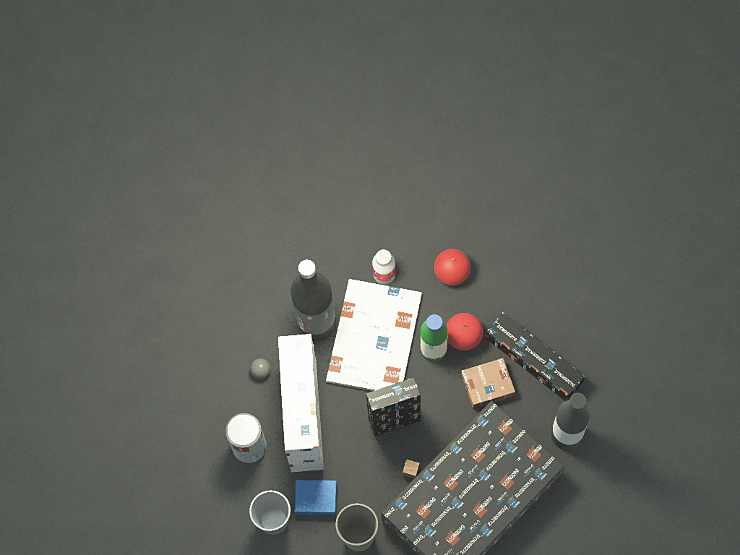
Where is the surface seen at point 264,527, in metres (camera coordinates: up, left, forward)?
(-0.471, 0.200, 3.005)

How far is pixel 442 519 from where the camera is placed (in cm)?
294.5

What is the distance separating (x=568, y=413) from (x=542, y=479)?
6.18 inches

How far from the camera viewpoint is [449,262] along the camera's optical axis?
312.0 centimetres

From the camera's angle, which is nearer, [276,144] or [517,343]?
[517,343]

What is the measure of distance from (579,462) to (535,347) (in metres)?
0.23

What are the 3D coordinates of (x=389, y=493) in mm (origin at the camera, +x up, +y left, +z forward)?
(-411, -38, 3026)

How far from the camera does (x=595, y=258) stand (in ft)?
10.45

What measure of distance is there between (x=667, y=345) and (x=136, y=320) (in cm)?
104.7

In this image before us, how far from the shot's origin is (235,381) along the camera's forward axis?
3.11m

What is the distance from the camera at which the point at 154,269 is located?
10.511ft

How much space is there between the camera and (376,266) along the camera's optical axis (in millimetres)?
3115

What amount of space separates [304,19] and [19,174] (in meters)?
0.69

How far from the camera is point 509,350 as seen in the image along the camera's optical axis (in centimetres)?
307.9

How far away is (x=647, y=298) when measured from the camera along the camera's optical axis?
315.2 centimetres

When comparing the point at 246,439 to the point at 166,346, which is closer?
the point at 246,439

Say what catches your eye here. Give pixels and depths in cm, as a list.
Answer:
- bottle (570, 423): 290.1 cm
- cup (357, 526): 300.1 cm
